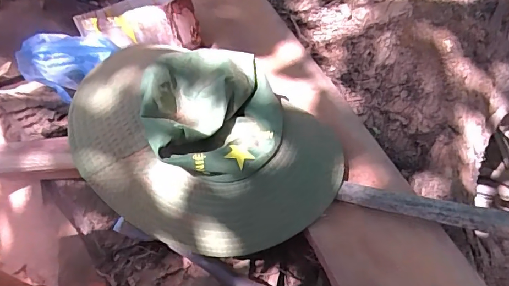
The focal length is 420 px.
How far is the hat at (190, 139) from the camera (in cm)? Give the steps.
Edge pixels: (72, 151), (344, 153)
Real span ≈ 34.1 cm
Apparent span = √((344 − 72)² + (153 − 151)²) = 272 px
Depth = focal length × real span / apparent span = 420 × 34.1 / 272 = 52.7 cm
